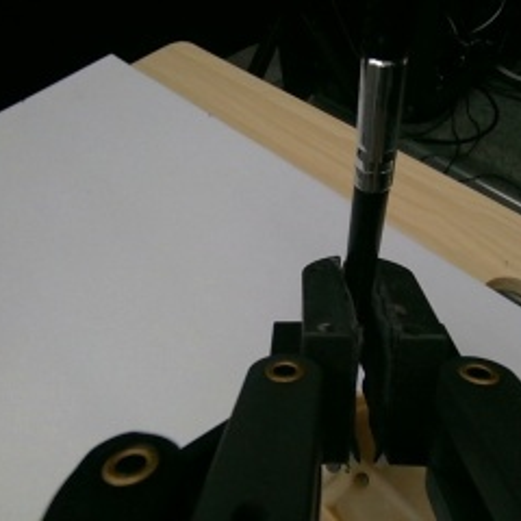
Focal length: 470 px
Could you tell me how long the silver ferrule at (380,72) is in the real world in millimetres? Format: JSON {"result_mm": 22}
